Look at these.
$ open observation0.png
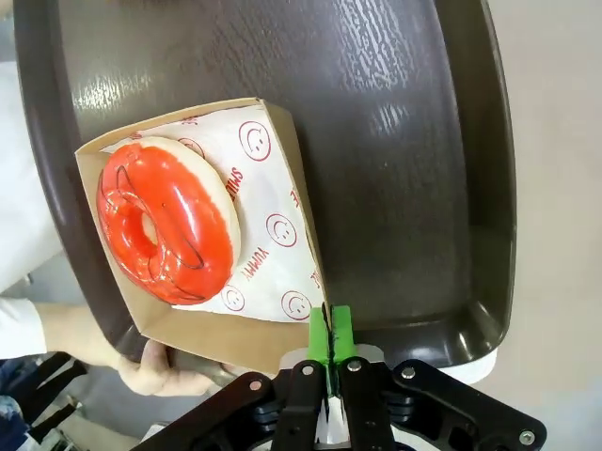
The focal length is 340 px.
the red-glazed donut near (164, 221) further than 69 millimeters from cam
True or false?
true
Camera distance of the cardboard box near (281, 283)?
about 180 millimeters
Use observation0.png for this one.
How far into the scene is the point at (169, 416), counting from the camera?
about 2387 millimeters
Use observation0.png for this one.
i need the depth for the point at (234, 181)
about 159 millimeters
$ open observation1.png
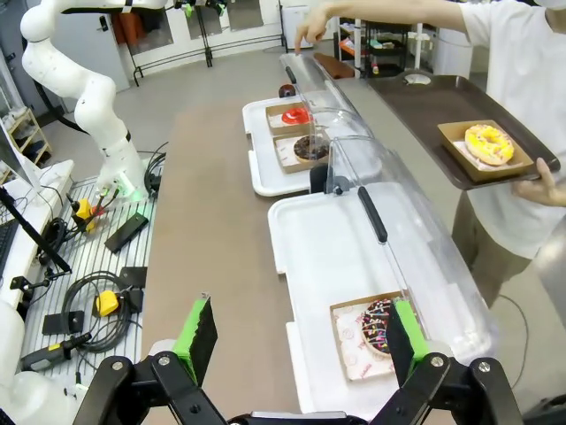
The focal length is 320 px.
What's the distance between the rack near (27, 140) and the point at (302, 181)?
about 3245 millimeters
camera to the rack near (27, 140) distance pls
about 2459 millimeters
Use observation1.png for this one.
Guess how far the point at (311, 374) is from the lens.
about 444 millimeters
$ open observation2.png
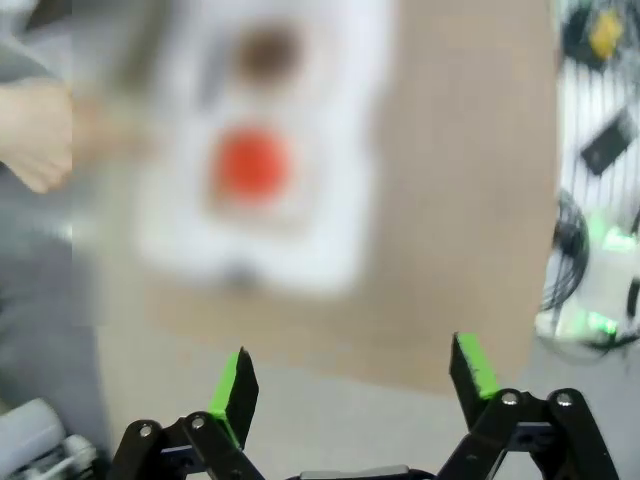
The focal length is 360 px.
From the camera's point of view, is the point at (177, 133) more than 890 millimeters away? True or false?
false
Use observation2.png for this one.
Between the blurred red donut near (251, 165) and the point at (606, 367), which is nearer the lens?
the blurred red donut near (251, 165)
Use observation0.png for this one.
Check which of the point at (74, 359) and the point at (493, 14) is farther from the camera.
the point at (74, 359)
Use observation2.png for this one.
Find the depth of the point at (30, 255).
about 1885 millimeters
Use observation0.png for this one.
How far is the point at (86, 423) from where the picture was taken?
about 3199 millimeters
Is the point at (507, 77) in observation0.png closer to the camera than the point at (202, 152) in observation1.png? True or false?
true
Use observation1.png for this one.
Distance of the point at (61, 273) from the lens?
about 760 millimeters
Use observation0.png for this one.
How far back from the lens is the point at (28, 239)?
about 388 millimeters
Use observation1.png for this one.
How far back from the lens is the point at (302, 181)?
about 729 millimeters
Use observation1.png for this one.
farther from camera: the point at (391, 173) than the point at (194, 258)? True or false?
false
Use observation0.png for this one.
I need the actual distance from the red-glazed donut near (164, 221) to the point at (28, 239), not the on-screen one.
about 414 millimeters
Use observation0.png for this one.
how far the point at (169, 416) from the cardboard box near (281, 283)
about 2881 millimeters
